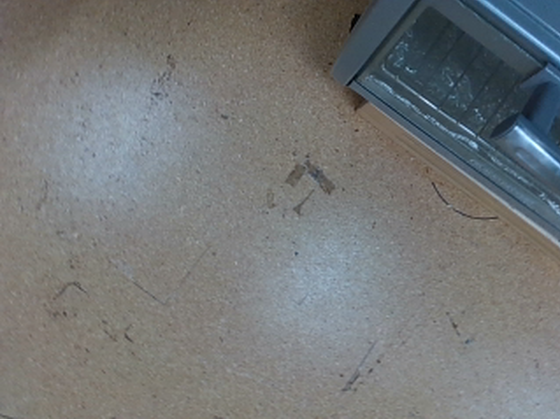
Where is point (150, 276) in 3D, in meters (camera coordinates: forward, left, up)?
(0.526, 0.126, -0.065)

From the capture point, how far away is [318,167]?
527 millimetres

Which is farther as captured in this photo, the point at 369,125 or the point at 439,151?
the point at 369,125

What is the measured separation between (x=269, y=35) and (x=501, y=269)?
0.326 metres

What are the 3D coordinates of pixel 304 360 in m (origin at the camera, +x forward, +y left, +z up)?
(0.538, -0.025, -0.151)

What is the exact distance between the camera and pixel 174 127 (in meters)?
0.518

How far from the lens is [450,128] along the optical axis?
0.438 m

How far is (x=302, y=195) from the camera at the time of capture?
20.79 inches

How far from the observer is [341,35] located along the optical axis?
520 millimetres

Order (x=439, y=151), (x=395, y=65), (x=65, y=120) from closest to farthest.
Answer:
(x=395, y=65) < (x=439, y=151) < (x=65, y=120)

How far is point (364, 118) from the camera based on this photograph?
522 millimetres

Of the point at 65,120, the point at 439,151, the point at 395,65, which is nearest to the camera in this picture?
the point at 395,65

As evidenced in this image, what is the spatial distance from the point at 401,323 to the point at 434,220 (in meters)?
0.109

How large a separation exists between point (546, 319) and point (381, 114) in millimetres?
275

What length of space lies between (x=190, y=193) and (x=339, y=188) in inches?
5.76

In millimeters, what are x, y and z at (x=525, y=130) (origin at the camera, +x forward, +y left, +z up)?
(275, -126, 41)

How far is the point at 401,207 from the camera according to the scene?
0.532 meters

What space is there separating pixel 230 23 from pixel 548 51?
31.2 centimetres

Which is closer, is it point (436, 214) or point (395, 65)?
point (395, 65)

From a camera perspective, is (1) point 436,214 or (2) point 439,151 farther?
(1) point 436,214

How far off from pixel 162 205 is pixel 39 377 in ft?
0.670

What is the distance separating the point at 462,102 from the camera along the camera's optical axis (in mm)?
423

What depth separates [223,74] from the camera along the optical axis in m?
0.517
